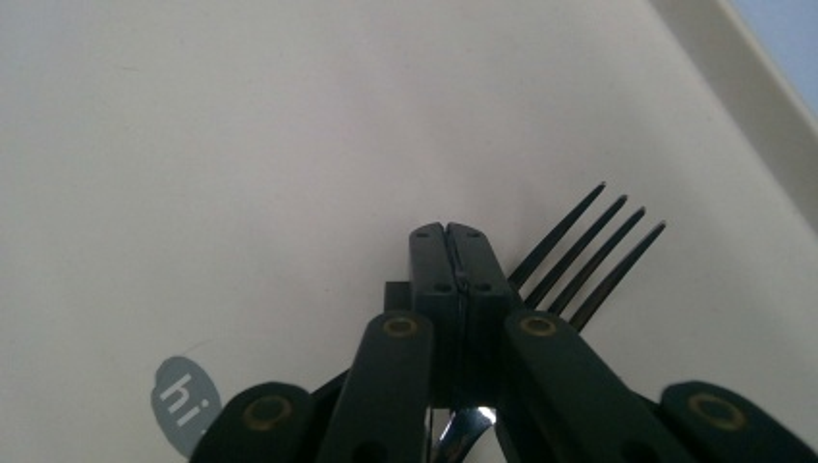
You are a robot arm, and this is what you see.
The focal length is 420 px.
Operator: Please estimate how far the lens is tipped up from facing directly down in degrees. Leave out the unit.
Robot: 8
